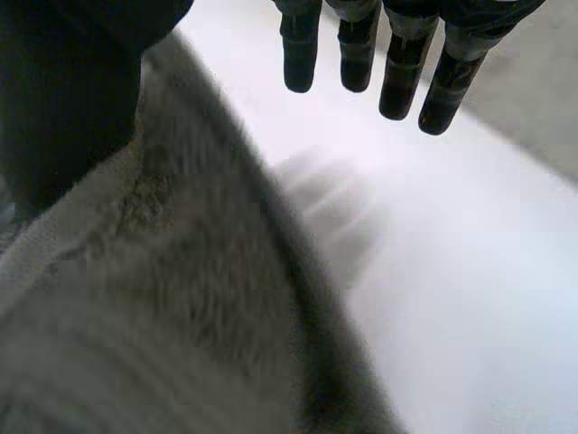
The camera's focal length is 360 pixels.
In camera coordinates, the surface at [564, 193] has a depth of 46 cm.
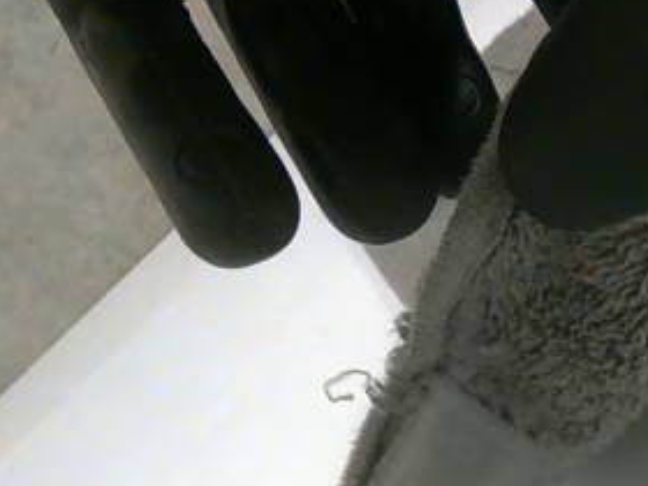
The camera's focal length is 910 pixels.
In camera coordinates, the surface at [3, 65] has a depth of 68 cm.
